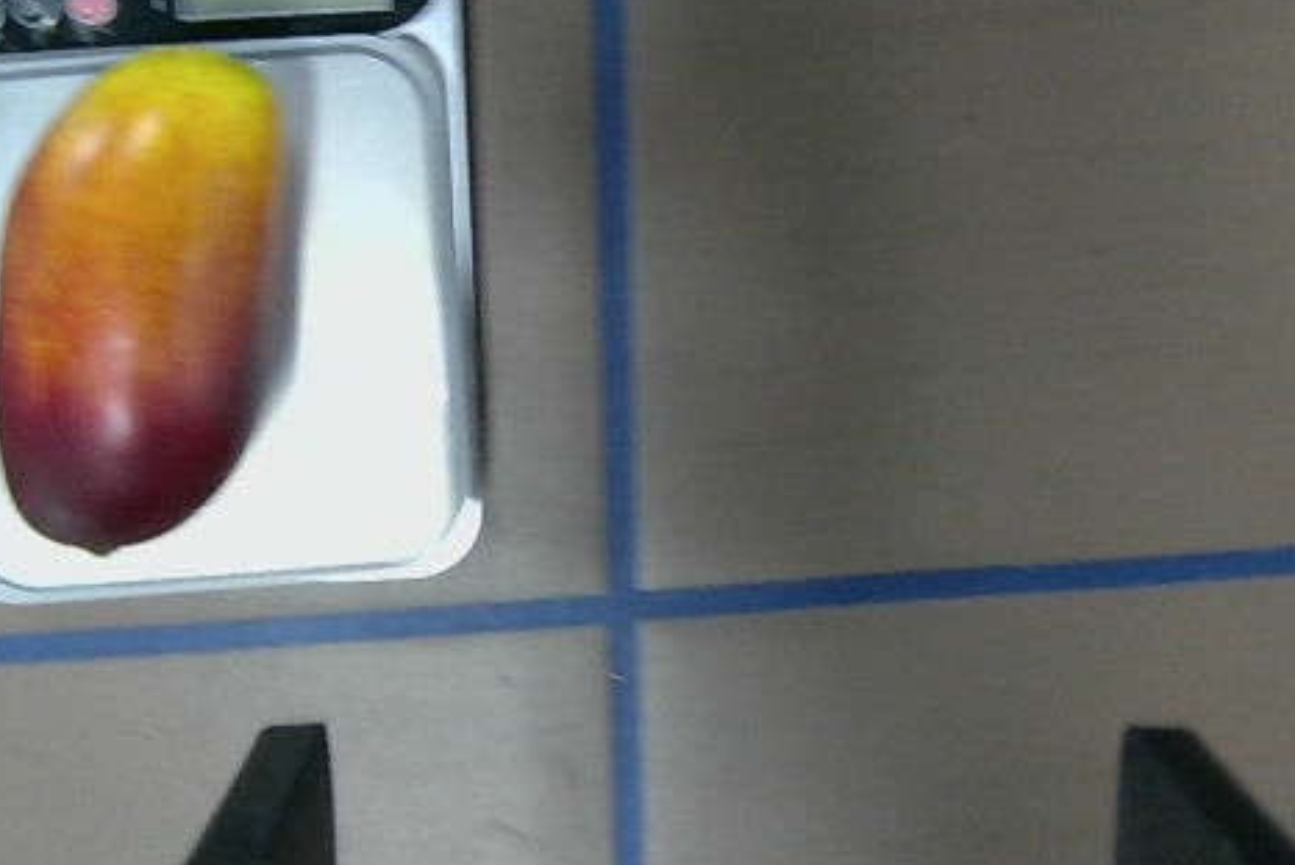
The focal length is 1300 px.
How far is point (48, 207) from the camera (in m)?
0.310
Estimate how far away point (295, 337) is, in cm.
35.6
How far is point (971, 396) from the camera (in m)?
0.373
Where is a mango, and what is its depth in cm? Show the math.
Position in the image: (129, 368)
Edge pixels: (124, 542), (149, 53)
Size in the image = sqrt((149 - 124)^2 + (542 - 53)^2) = 490 px
Physical size ≈ 12.1 cm
Depth = focal length * physical size / size in the image = 1300 * 12.1 / 490 = 32.1 cm
